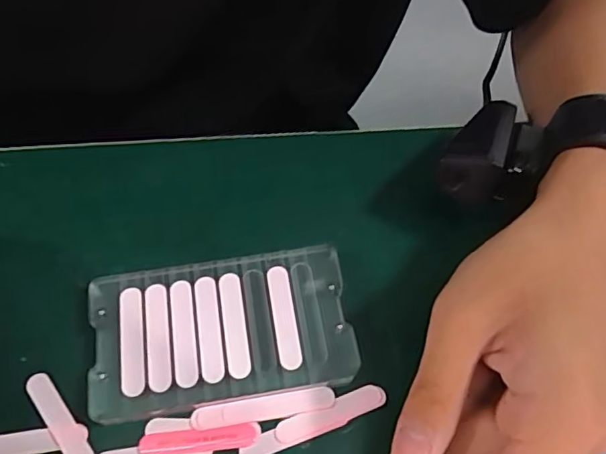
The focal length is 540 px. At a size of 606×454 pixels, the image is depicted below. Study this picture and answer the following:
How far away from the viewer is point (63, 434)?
23.8 cm

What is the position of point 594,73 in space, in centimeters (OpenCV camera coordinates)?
(15.9, -8.3, 29.2)

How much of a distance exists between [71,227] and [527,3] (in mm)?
309

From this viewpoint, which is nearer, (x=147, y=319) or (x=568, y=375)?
(x=568, y=375)

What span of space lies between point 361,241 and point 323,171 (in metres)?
0.049

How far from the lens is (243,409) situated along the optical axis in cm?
24.5

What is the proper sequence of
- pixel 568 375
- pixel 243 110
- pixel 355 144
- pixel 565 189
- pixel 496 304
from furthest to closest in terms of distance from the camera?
pixel 243 110, pixel 355 144, pixel 565 189, pixel 496 304, pixel 568 375

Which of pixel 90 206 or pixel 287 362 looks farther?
pixel 90 206

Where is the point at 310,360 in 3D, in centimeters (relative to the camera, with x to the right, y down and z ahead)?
(0.3, 6.2, 24.7)

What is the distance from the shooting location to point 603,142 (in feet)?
0.772

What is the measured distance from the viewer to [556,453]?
0.564ft

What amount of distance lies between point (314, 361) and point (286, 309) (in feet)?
0.093

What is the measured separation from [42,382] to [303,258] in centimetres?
13.5

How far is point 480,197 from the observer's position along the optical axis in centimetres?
26.1

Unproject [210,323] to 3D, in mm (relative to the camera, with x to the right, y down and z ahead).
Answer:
(-44, 46, 254)

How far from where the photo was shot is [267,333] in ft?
0.830

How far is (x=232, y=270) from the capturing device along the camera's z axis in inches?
10.49

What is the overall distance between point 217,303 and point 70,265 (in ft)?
0.278

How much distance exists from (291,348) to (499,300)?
0.321 feet

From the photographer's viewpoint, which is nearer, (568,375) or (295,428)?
(568,375)

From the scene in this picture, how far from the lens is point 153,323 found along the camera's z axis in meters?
0.254

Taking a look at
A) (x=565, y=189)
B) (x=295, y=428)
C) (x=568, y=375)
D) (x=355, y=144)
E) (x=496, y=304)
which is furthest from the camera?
(x=355, y=144)

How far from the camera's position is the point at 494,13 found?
35.3 cm
